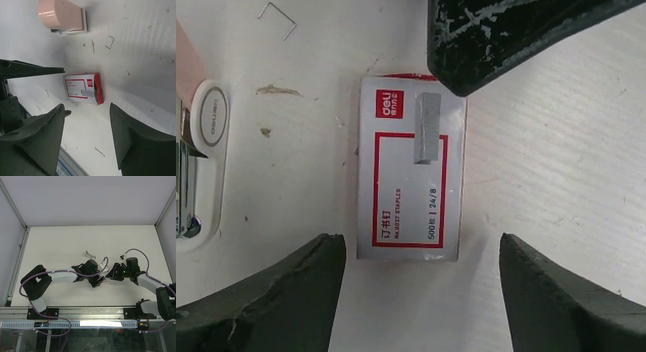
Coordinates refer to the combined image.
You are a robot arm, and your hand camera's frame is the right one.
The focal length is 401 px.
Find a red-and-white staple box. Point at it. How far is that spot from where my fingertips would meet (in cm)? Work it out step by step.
Where the fingertips would meet: pixel (419, 244), depth ≈ 14.9 cm
Red-and-white staple box: pixel (411, 173), depth ≈ 14.8 cm
Ahead = object depth - fingertip depth = 14.8 - 14.9 = -0.1 cm
Right of the fingertips ≈ -0.3 cm
Down from the fingertips ≈ -2.6 cm
Total distance = √(ahead² + right² + down²) = √((-0.1)² + (-0.3)² + (-2.6)²) = 2.6 cm
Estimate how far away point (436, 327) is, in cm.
17.0
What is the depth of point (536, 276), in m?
0.103
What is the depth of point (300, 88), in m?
0.152
